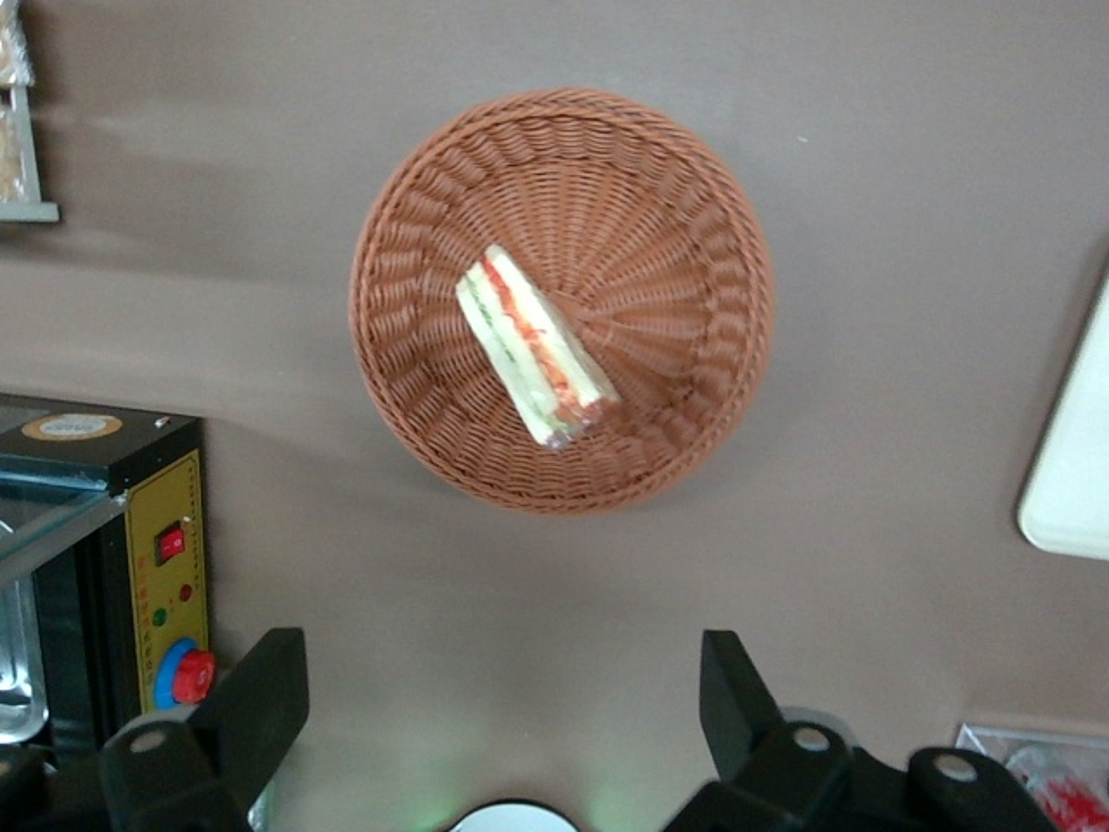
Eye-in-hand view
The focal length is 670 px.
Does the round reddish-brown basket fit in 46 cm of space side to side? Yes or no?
Yes
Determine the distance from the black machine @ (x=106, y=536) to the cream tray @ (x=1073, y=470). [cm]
71.8 cm
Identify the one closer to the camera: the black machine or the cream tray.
The black machine
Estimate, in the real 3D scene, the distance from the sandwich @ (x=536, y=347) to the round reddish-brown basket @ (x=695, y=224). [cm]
15.3 cm
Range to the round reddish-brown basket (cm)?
47.9 cm
